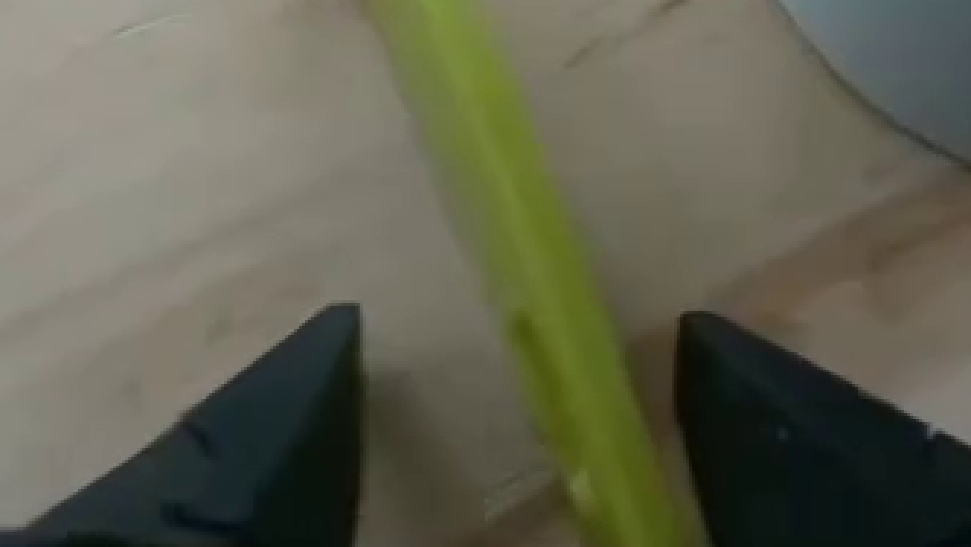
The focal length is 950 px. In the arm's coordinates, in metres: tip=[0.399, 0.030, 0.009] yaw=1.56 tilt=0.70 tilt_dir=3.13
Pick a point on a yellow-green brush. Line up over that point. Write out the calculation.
Yellow-green brush: at (454, 117)
Spot straight below the gripper: (534, 350)
Offset right in the picture ≈ -0.009 m
Offset up in the picture ≈ 0.022 m
Picture right, in the arm's axes = (cos(yaw), sin(yaw)) = (cos(1.56), sin(1.56)) = (0.011, 1.000)
Picture up, in the arm's axes = (-sin(yaw), cos(yaw)) = (-1.000, 0.011)
Move = offset right × picture right + offset up × picture up = -0.009 × (0.011, 1.000) + 0.022 × (-1.000, 0.011) = (-0.022, -0.009) m
Goal = tip + move = (0.399, 0.030) + (-0.022, -0.009) = (0.377, 0.021) m
Length of the move = √((-0.022)² + (-0.009)²) = 0.024 m
Lined up already (within 0.02 m)? 0.024 ≥ 0.02, so no
